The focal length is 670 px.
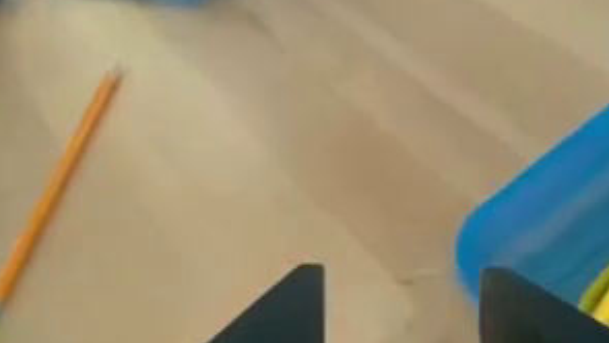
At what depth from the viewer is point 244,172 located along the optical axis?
0.35 metres

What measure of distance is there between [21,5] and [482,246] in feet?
1.47

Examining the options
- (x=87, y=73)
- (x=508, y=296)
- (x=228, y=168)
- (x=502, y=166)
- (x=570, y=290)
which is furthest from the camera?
(x=87, y=73)

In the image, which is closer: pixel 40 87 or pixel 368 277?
pixel 368 277

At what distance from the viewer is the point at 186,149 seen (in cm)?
37.9

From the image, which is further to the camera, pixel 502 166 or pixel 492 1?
pixel 492 1

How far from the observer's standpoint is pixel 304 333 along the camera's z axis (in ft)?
0.26

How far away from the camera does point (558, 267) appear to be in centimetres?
26.0

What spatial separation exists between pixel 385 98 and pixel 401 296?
0.381 feet

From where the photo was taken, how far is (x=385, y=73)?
1.183 ft

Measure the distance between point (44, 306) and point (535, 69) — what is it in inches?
10.86

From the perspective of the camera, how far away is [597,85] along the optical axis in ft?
1.00

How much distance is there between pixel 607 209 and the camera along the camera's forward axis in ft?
0.87

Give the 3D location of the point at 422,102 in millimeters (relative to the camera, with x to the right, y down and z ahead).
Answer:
(61, -35, 338)

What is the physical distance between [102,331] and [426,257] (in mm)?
159

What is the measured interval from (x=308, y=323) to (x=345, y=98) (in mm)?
284

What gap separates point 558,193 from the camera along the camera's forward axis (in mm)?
265

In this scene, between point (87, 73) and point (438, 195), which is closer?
point (438, 195)

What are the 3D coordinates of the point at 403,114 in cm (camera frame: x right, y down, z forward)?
(5.1, -2.9, 33.8)

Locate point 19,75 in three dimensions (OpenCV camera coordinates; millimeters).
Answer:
(-202, -68, 487)

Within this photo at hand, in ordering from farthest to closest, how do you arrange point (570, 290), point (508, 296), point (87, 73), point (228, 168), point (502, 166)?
point (87, 73)
point (228, 168)
point (502, 166)
point (570, 290)
point (508, 296)

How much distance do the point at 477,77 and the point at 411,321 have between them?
0.14 meters

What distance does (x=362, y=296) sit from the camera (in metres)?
0.28
